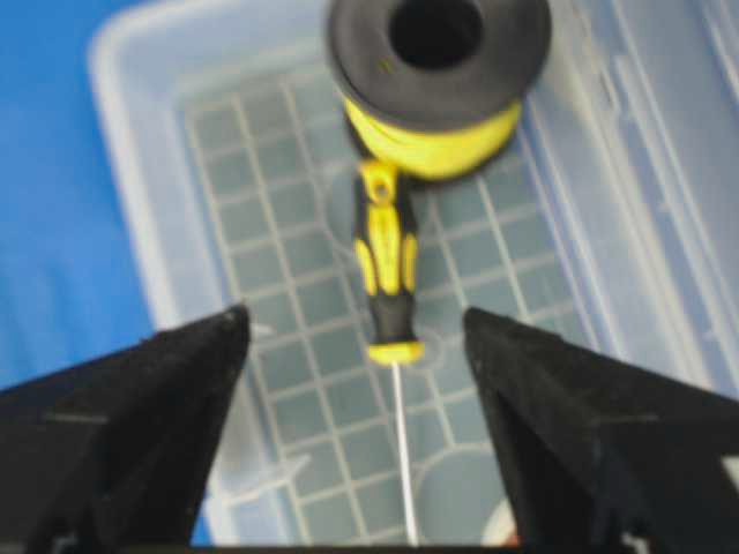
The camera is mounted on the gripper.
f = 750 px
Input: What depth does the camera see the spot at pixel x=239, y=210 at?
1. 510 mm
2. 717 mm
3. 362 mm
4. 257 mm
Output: 3. 362 mm
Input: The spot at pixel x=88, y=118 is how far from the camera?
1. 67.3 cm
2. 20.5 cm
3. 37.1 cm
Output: 3. 37.1 cm
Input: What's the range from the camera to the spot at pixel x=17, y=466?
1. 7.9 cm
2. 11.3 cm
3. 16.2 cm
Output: 1. 7.9 cm
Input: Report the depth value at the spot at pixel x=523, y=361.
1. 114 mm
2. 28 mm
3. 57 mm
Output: 1. 114 mm
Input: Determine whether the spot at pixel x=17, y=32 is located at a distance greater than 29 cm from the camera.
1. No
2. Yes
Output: 2. Yes
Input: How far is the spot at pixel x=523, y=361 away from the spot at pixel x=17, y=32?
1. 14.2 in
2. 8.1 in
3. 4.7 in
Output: 1. 14.2 in
